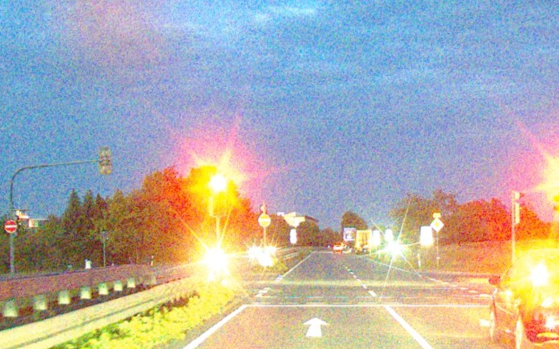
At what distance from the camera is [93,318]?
14.8 m

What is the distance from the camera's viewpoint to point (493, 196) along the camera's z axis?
34912 mm

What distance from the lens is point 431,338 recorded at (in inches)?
725

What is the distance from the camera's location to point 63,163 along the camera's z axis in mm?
60635

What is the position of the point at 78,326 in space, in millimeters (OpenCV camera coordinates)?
(-2214, 1607, 12837)

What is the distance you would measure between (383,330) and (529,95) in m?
16.2

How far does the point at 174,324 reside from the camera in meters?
17.9

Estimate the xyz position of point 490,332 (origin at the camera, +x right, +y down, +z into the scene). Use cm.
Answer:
(373, 266, 2012)

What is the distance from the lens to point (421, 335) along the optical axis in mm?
19335

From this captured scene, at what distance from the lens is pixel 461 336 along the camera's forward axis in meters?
19.2

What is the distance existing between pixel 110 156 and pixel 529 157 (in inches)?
1217

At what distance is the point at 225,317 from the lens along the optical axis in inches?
924

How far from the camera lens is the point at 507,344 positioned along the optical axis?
1793 cm

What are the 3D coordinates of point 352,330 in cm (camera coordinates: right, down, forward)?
(130, 266, 2042)
